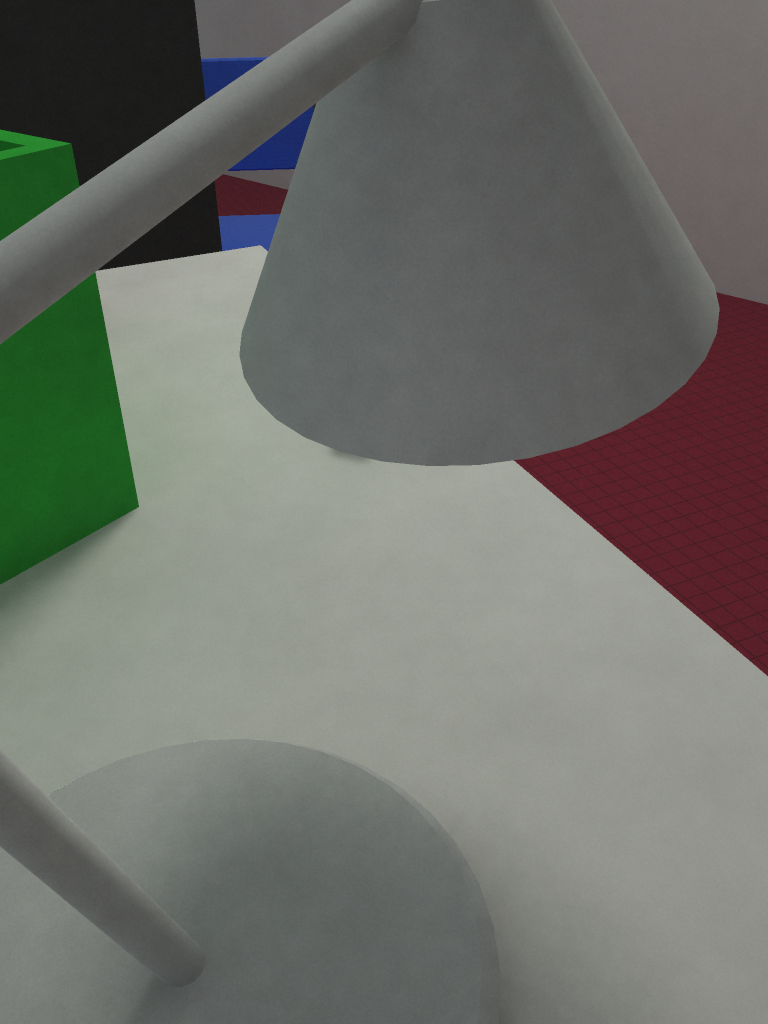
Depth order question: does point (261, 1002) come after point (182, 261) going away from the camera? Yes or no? no
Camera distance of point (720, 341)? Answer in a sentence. Point (720, 341) has a depth from the camera of 298.5cm.
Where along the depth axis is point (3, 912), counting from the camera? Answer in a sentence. From the lens, point (3, 912) is about 26.5cm away.
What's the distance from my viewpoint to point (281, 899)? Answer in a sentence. Point (281, 899) is at a depth of 26.7cm.
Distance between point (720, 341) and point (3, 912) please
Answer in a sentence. Going straight from point (720, 341) to point (3, 912) covers 302.0cm.
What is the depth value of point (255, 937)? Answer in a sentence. The distance from the camera to point (255, 937) is 25.7cm.
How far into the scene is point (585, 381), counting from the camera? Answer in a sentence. The distance from the camera to point (585, 381) is 23.1cm.
